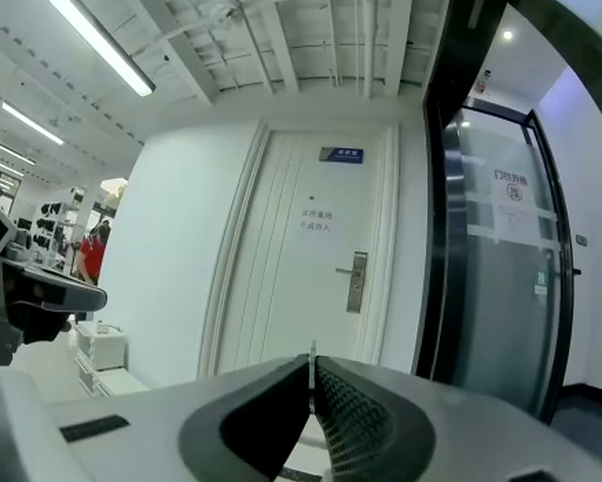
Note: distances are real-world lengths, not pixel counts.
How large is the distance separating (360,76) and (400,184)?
113.3 centimetres

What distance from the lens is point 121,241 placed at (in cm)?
159.1

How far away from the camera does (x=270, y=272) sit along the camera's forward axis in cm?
123.7

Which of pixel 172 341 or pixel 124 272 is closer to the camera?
pixel 172 341

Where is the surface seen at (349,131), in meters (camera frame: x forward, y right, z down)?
(1.441, 0.352, -0.822)

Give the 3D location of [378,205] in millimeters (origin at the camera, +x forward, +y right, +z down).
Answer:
(1204, 466, -221)

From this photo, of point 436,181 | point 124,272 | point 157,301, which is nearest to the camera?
point 436,181

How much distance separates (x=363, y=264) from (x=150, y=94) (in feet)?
9.12

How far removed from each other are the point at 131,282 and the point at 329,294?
157.2 cm

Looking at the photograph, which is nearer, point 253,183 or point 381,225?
point 381,225

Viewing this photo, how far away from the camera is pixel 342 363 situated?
0.09 meters

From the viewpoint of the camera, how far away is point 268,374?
7.9cm

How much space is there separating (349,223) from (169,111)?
8.207 feet

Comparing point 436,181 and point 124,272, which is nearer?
point 436,181

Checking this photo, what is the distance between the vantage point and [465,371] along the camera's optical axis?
68.8cm

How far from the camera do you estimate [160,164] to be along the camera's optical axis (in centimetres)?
176.6

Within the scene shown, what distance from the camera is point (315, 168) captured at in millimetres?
1410

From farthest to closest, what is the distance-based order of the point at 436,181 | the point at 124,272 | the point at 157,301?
1. the point at 124,272
2. the point at 157,301
3. the point at 436,181

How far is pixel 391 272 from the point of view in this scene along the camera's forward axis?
1049mm

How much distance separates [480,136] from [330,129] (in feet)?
3.42

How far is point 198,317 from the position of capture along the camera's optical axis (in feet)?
3.93

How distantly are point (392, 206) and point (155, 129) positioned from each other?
261.4cm

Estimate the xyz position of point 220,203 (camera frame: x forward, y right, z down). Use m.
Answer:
(1.424, -0.566, -0.266)
